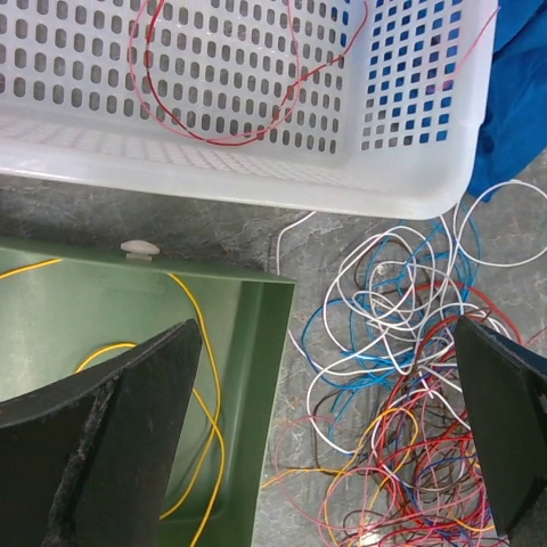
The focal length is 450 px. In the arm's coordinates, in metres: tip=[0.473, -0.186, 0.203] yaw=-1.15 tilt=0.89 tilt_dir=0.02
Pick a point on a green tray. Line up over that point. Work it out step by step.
Green tray: pixel (34, 324)
Where the gripper would land: (216, 283)
Error right in the image ≈ -0.111 m
Error up in the image ≈ -0.020 m
Image right, in the arm's axes = (cos(yaw), sin(yaw)) = (cos(-1.15), sin(-1.15)) = (0.408, -0.913)
Image up, in the arm's axes = (-sin(yaw), cos(yaw)) = (0.913, 0.408)
Move = error right × image right + error up × image up = -0.111 × (0.408, -0.913) + (-0.020) × (0.913, 0.408) = (-0.064, 0.093) m
New position = tip + move = (0.473, -0.186) + (-0.064, 0.093) = (0.409, -0.093) m
Distance to move = √((-0.064)² + 0.093²) = 0.113 m
Lined up to begin with (within 0.02 m)? 0.113 ≥ 0.02, so no
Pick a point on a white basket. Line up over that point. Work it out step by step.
White basket: pixel (49, 107)
Where the gripper would land: (216, 283)
Error right in the image ≈ -0.096 m
Error up in the image ≈ 0.109 m
Image right, in the arm's axes = (cos(yaw), sin(yaw)) = (cos(-1.15), sin(-1.15)) = (0.408, -0.913)
Image up, in the arm's axes = (-sin(yaw), cos(yaw)) = (0.913, 0.408)
Move = error right × image right + error up × image up = -0.096 × (0.408, -0.913) + 0.109 × (0.913, 0.408) = (0.060, 0.132) m
New position = tip + move = (0.473, -0.186) + (0.060, 0.132) = (0.533, -0.054) m
Distance to move = √(0.060² + 0.132²) = 0.145 m
Lined up to begin with (within 0.02 m)? 0.145 ≥ 0.02, so no
